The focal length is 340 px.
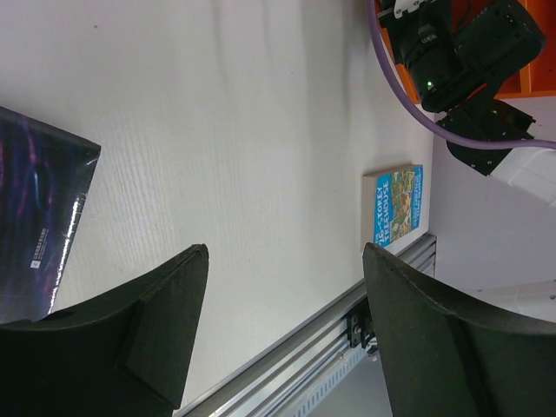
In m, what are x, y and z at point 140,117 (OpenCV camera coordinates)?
(-0.115, -0.074, 0.272)

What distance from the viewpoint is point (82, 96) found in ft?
0.786

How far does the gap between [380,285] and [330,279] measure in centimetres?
40.9

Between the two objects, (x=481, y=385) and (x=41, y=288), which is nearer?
(x=481, y=385)

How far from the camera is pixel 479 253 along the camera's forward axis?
794 mm

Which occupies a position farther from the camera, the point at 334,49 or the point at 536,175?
the point at 334,49

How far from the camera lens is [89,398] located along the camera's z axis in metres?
0.065

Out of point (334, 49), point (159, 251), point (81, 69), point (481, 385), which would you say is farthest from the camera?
point (334, 49)

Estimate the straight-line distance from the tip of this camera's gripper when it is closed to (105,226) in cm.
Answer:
18.1

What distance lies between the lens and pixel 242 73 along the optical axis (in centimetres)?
34.1

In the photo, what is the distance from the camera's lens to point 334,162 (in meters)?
0.483

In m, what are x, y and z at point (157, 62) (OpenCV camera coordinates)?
(-0.102, -0.120, 0.276)

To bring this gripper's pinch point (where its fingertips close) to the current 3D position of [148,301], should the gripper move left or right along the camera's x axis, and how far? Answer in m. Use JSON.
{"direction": "left", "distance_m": 0.035}

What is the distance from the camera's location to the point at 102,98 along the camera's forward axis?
0.249m

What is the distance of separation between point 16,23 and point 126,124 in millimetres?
85

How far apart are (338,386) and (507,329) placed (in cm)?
59.8

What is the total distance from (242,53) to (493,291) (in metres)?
0.467

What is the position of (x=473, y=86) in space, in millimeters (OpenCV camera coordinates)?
(206, -133, 363)

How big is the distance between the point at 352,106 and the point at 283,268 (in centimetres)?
25.5

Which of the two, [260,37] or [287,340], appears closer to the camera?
[260,37]

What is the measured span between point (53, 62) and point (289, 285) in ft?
1.116

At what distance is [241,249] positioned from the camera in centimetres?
37.4

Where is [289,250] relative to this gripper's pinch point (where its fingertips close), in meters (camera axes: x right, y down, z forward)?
(0.008, 0.034, 0.288)

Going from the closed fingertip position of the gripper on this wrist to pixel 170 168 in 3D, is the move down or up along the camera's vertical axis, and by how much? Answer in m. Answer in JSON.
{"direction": "up", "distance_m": 0.055}

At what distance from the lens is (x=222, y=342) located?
0.374 meters

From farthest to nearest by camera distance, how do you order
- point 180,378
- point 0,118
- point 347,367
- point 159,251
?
point 347,367, point 159,251, point 0,118, point 180,378

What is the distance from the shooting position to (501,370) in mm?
54
